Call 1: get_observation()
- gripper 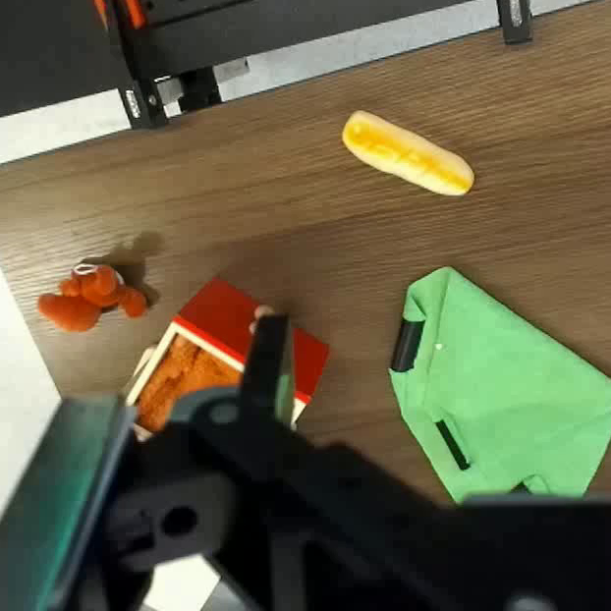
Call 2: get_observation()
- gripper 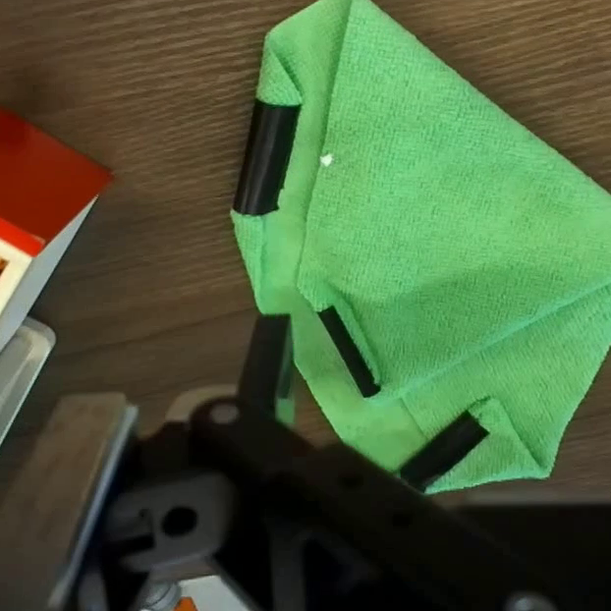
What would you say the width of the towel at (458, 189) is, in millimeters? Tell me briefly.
184mm, roughly.

